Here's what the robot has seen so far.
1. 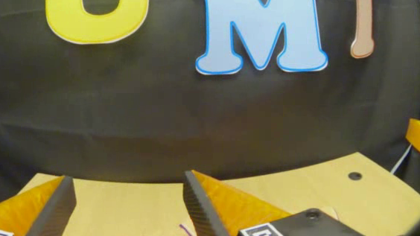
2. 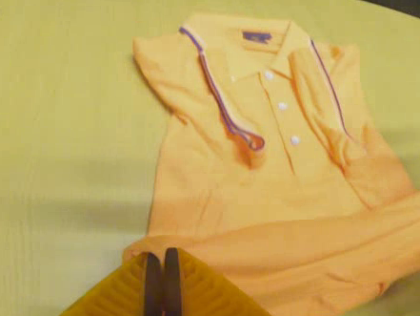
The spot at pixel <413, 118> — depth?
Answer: 386 mm.
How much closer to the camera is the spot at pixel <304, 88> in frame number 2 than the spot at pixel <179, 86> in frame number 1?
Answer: 295 mm.
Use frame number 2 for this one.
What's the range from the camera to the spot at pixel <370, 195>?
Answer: 299 mm.
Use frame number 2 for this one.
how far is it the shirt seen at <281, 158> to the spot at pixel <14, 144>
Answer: 265 mm.
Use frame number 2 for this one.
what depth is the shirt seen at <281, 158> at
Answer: 300 mm.
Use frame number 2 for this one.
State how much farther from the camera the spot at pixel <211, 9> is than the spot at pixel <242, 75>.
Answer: 72 mm.
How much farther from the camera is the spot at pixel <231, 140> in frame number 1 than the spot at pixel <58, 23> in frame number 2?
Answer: 366 mm.
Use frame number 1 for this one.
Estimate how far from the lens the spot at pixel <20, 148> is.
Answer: 605 mm.
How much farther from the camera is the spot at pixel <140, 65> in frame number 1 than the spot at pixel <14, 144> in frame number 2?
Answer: 351 mm.
